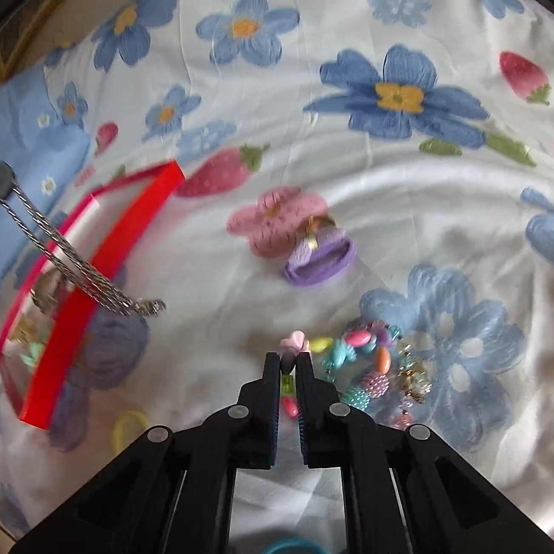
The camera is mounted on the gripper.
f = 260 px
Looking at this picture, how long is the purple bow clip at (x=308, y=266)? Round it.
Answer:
The longest visible dimension of the purple bow clip at (x=308, y=266) is 0.05 m.
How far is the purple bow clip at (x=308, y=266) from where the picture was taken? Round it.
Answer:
The purple bow clip at (x=308, y=266) lies at roughly 0.17 m from the camera.
